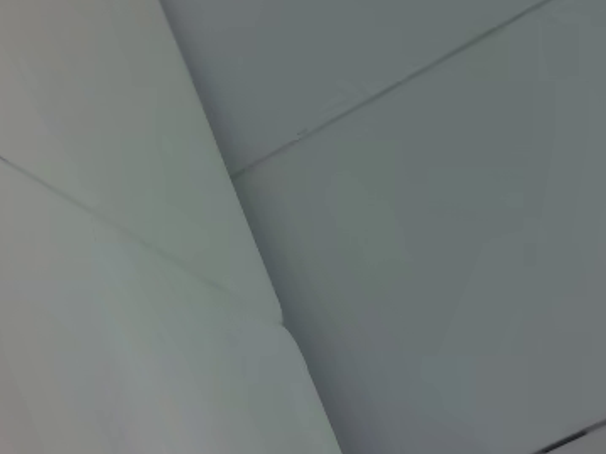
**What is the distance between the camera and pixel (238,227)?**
97.7 centimeters

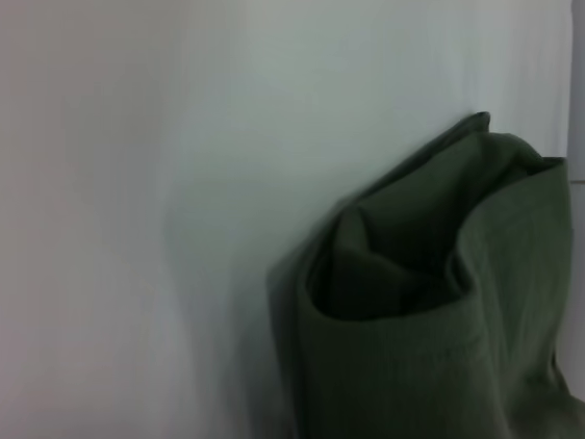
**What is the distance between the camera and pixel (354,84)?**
23.5 centimeters

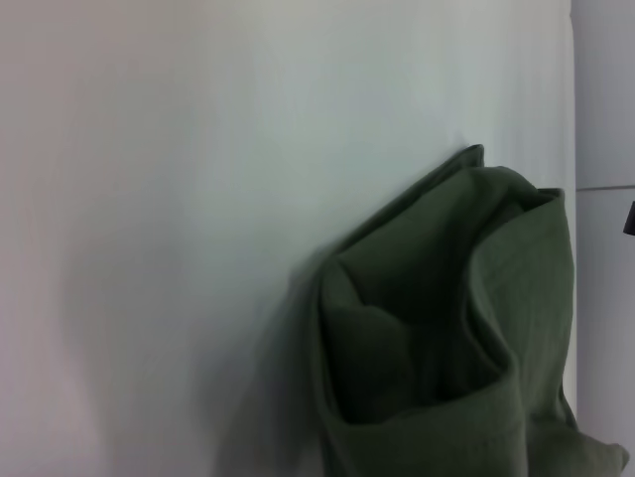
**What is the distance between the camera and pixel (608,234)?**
70.9 centimeters

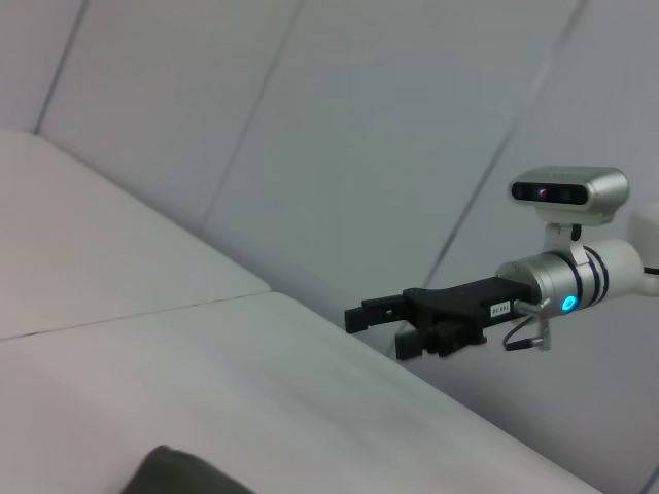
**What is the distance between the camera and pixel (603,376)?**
84.0 centimeters

